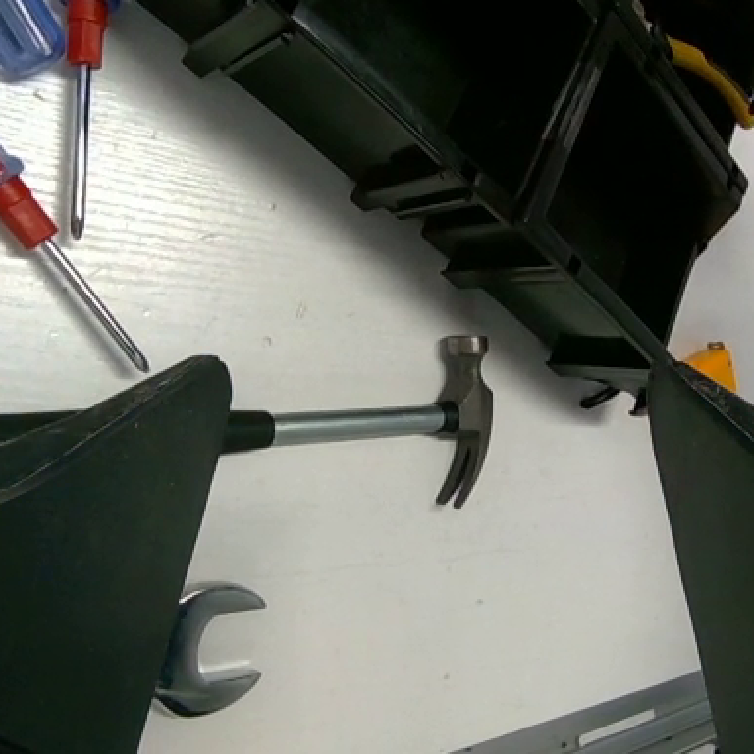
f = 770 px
(1) Which half of the picture (right or left) would you mask so that the silver wrench at pixel 191,694 disappears? Return JSON.
Solution: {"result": "left"}
(2) Should the camera swing right or left to carry the silver wrench at pixel 191,694 away from the centre of the view? Return JSON.
Solution: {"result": "right"}
